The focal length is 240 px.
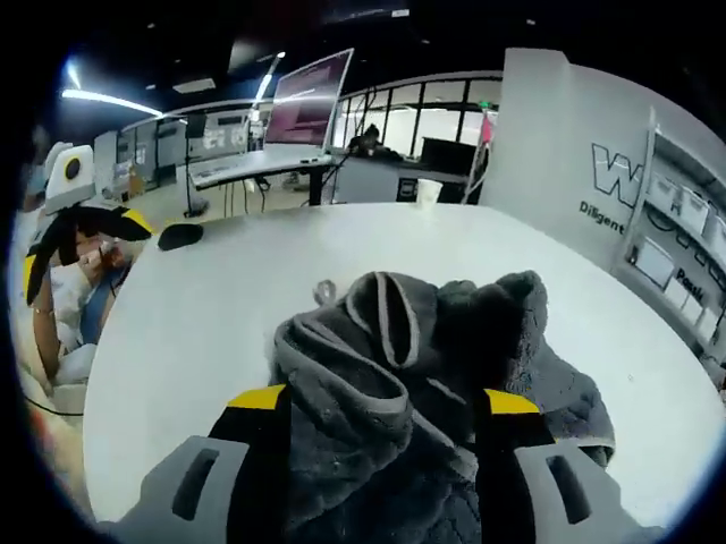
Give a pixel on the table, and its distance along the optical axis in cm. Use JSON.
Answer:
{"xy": [204, 295], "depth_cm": 23.6}

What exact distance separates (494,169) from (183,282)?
2661 mm

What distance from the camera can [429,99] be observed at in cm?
315.4

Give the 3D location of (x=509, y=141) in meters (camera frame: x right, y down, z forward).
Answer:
(1.368, -1.444, 1.856)

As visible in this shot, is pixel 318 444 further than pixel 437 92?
No

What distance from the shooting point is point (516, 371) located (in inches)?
4.15

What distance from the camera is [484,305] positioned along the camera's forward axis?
5.91 inches

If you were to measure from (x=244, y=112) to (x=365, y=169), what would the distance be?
418.1cm

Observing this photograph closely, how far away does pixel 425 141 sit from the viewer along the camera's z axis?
10.577 ft

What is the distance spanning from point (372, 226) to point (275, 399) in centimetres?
43.5

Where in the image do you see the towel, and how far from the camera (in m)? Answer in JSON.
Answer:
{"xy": [398, 351], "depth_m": 0.176}

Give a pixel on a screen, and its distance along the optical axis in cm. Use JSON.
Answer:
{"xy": [312, 96], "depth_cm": 38.4}

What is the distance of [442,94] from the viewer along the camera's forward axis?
114.44 inches

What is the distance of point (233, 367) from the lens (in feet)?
0.548

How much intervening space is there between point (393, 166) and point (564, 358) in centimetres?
209.5

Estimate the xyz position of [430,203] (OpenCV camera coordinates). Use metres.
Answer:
(0.155, -0.224, 0.643)

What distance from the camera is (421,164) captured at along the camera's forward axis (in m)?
2.375

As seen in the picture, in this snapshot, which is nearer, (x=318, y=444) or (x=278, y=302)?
(x=318, y=444)

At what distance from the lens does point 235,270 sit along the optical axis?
0.289 meters

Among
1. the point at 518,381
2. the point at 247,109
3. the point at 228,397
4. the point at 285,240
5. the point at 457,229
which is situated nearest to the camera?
the point at 518,381
